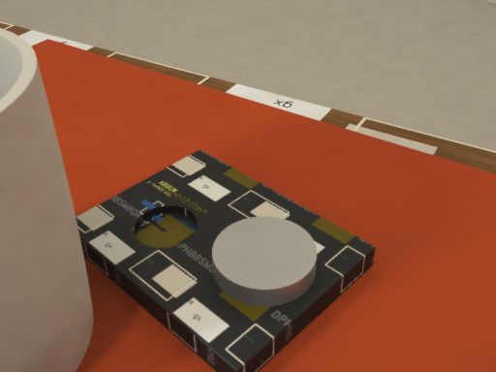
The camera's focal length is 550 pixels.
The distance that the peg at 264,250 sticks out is 1.0 cm.
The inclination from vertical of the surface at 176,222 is 90°.
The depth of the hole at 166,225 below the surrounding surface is 0.5 cm.
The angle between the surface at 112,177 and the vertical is 90°.
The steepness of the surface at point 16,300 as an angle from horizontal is 88°.
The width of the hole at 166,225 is 3.0 cm.
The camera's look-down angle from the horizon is 37°.
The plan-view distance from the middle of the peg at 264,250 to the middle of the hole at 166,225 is 5.3 cm.
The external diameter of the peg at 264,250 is 4.4 cm.
